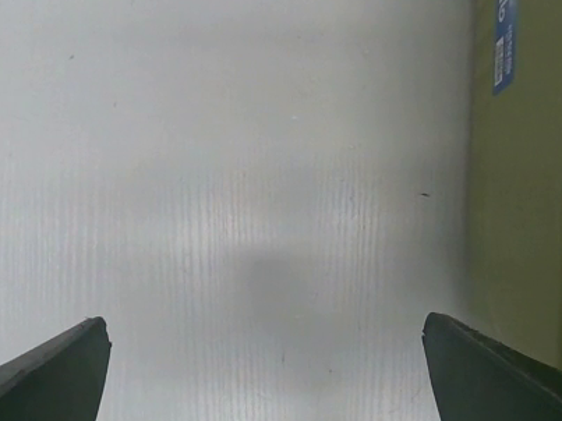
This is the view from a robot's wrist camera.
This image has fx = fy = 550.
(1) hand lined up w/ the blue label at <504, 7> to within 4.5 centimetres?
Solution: nope
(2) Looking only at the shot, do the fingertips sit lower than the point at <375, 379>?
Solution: nope
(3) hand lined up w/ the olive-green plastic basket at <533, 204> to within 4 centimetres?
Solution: nope
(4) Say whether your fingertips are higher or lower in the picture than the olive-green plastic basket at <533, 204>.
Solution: lower
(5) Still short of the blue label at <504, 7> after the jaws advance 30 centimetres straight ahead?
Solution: nope
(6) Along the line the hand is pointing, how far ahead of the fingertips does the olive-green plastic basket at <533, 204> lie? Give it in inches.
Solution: 1.6 inches
